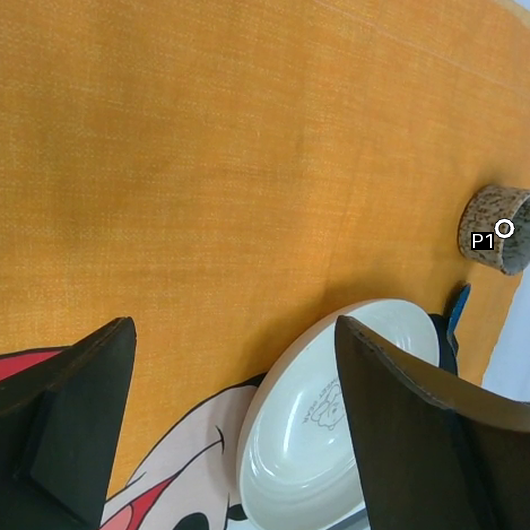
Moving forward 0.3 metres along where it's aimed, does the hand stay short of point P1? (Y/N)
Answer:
N.
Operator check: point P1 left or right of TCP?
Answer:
right
